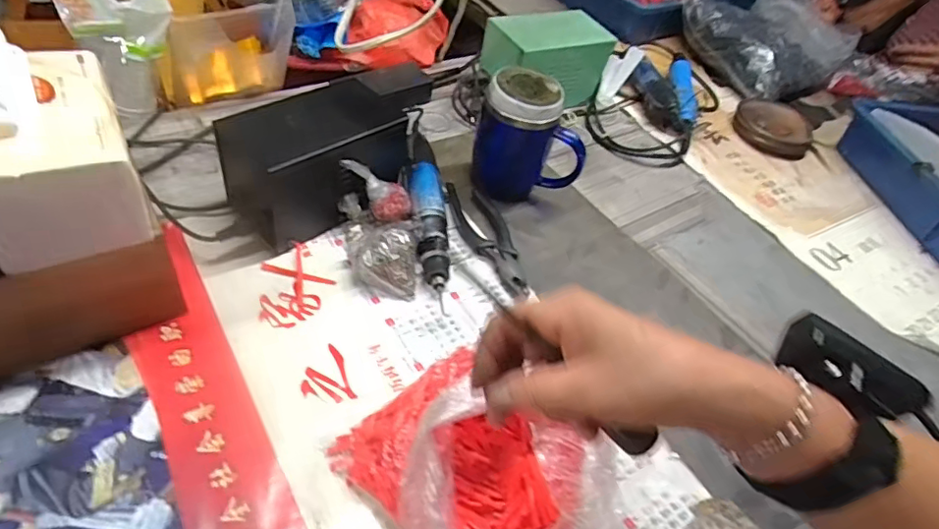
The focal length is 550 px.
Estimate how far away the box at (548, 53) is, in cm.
76.4
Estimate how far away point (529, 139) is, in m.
0.58
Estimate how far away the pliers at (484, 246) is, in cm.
58.0
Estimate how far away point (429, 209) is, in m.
0.58
